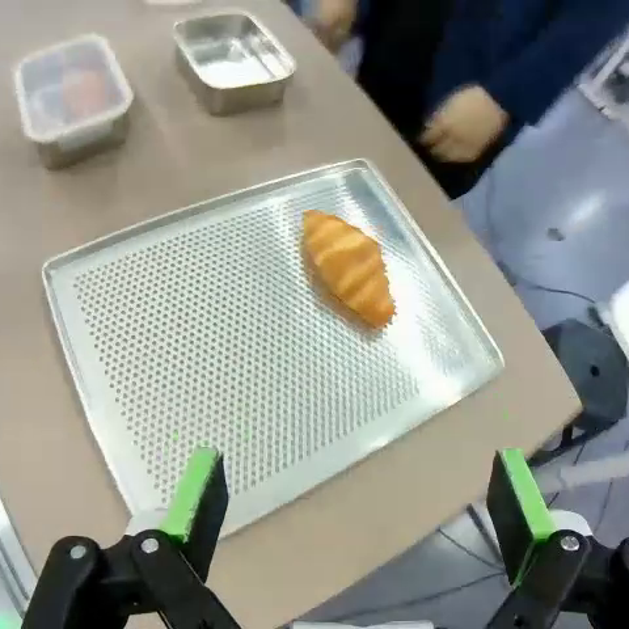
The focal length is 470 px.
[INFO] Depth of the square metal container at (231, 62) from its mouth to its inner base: 5.5 centimetres
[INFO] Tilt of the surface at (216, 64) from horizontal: 1 deg
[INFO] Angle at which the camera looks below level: 62 deg
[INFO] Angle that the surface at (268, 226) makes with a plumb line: 89 deg
